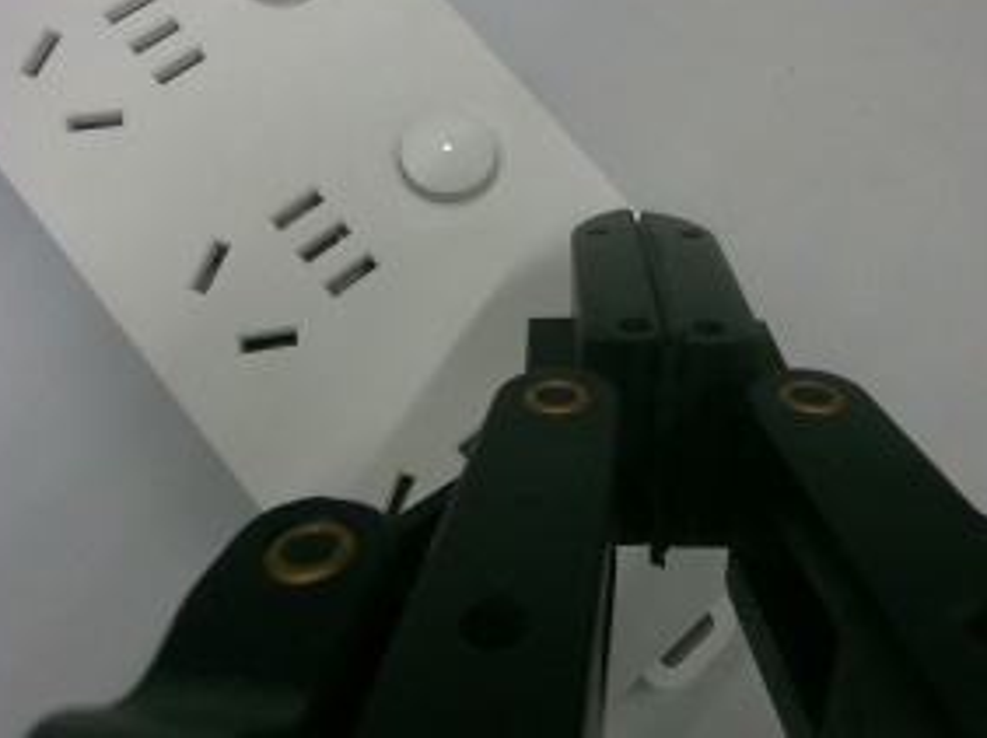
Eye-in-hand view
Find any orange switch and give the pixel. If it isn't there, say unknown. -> unknown
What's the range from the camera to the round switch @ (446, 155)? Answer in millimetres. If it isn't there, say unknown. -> Approximately 113 mm
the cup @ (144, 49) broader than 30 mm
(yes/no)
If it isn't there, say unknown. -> unknown
